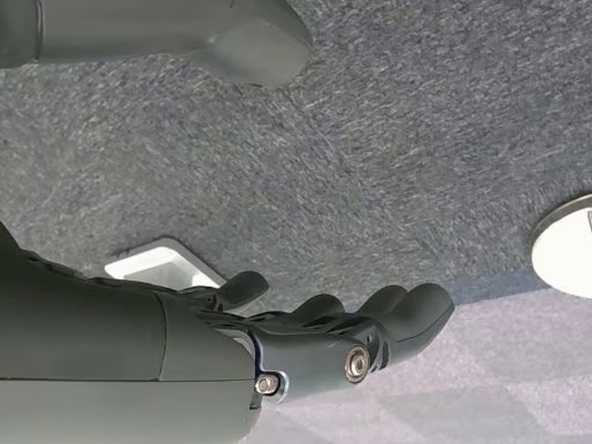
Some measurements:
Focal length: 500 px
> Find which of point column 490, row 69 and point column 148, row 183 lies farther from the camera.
Point column 148, row 183
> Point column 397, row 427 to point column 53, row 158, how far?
193 centimetres
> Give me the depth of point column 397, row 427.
234 centimetres
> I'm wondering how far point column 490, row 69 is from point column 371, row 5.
23 centimetres
